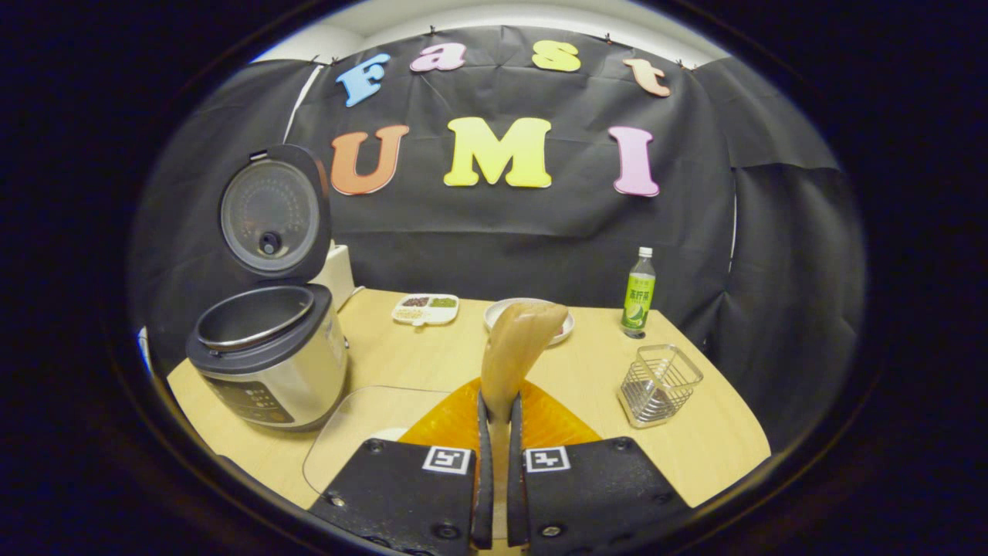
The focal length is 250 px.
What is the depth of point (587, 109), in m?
0.63
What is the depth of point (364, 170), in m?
0.70
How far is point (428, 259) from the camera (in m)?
0.81
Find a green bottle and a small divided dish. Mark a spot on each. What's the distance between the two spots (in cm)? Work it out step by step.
Green bottle: at (639, 292), depth ≈ 48.0 cm
Small divided dish: at (420, 310), depth ≈ 58.7 cm
Gap across the image ≈ 50.5 cm
Depth gap = 58.7 − 48.0 = 10.7 cm
Straight-line distance = √(gap across the image² + depth gap²) = √(50.5² + 10.7²) = 51.6 cm
